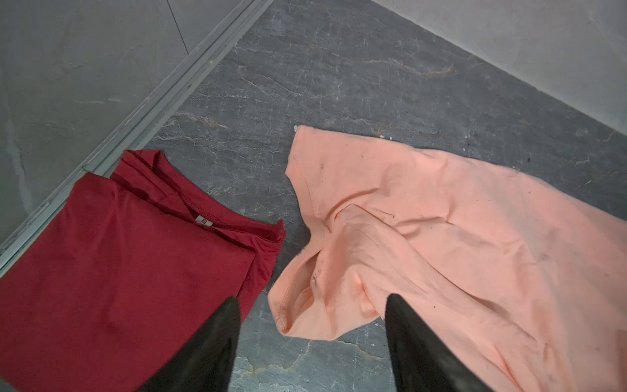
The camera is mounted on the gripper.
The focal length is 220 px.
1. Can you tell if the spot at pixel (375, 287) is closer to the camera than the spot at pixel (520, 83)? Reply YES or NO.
YES
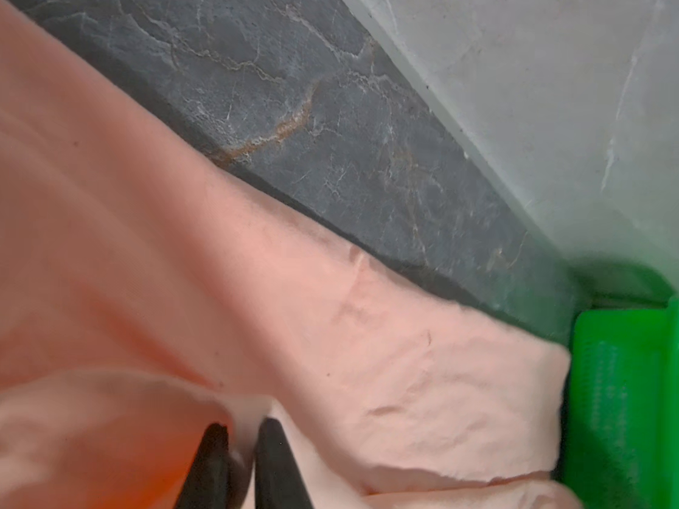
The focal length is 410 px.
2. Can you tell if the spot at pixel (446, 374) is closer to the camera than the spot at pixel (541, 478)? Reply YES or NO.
YES
